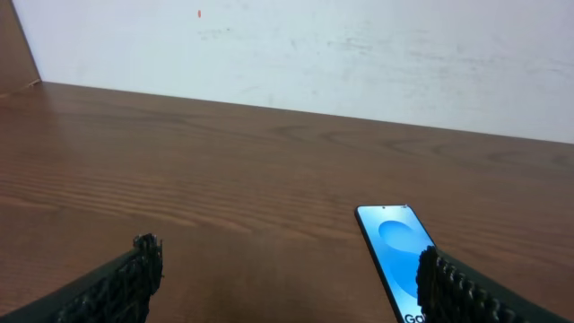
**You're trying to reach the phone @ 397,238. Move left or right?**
right

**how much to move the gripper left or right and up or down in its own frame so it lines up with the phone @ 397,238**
12.2 cm to the right, 14.8 cm down

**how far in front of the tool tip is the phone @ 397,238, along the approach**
18.4 cm

